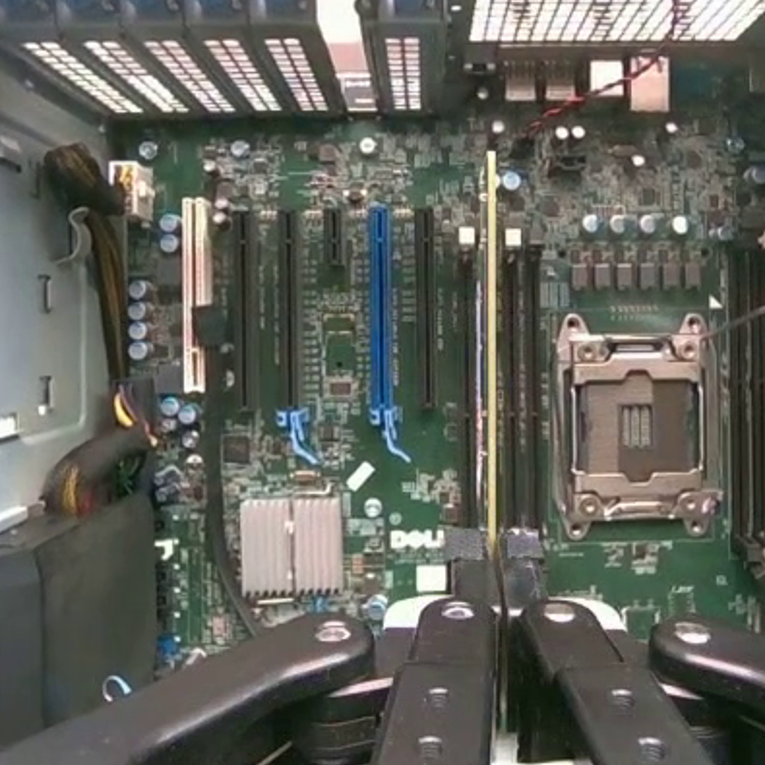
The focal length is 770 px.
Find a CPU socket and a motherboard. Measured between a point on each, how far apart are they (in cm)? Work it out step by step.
CPU socket: pixel (636, 396), depth ≈ 34.8 cm
Motherboard: pixel (392, 380), depth ≈ 34.7 cm
Difference across the image ≈ 11.1 cm
Depth difference = 34.8 − 34.7 = 0.1 cm
Straight-line distance = √(difference across the image² + depth difference²) = √(11.1² + 0.1²) = 11.1 cm
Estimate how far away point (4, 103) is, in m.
0.26
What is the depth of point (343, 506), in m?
0.35
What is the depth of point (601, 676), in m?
0.09
